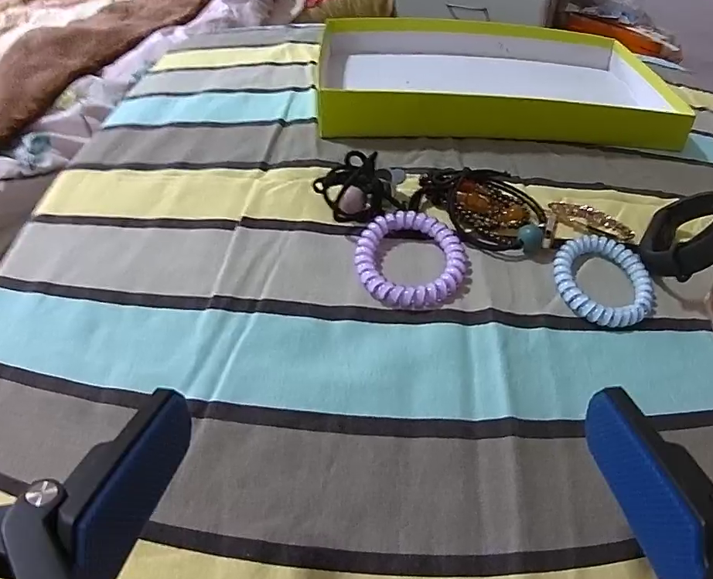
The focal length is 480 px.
Q: Let me know the depth of the point at column 520, row 551. Answer in centimeters. Digits only.
A: 13.5
Q: Depth-wise, which is further back, the point at column 37, row 429 or the point at column 53, row 330?
A: point at column 53, row 330
Q: What depth would a depth sensor at the camera report for the point at column 511, row 472 in centimeters? Digits only.
A: 15.5
Q: The point at column 606, row 199 — depth in centimeters? Digits only.
A: 25.4
